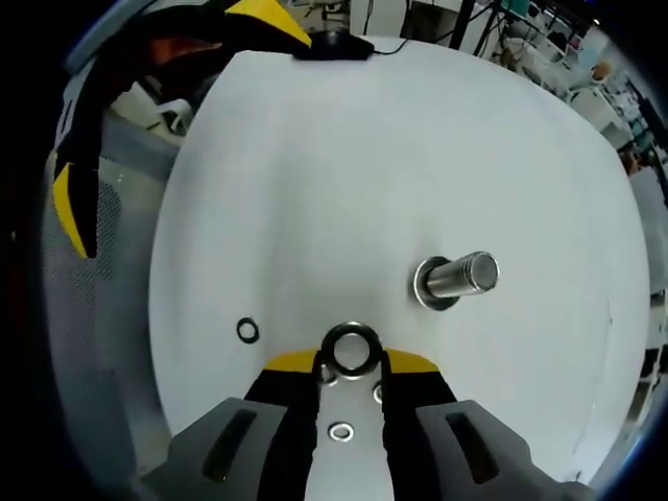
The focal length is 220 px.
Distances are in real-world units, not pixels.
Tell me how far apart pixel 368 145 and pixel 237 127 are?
0.136 meters

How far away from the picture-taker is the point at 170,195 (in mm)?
169

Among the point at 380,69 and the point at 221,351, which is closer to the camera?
the point at 221,351

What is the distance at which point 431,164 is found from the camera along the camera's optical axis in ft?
0.540

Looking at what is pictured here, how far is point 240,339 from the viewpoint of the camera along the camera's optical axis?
5.50 inches

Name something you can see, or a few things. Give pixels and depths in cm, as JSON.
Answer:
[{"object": "large bolt", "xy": [455, 280], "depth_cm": 9.3}]

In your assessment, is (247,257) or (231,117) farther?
(231,117)

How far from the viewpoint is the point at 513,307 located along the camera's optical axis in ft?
0.452

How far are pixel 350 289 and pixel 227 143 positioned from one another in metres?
0.181

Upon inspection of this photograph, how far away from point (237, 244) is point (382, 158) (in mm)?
133

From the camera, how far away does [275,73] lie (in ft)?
0.665

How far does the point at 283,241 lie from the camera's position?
0.154 meters

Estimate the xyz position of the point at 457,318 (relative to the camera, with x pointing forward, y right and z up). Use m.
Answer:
(0.139, 0.083, -0.046)

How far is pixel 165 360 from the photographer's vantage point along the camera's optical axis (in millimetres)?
135

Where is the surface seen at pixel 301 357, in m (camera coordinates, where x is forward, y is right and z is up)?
(0.092, -0.018, -0.047)

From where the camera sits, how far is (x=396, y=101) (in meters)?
0.182

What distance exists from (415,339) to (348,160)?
144 mm

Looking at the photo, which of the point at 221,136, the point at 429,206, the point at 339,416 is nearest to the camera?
the point at 339,416
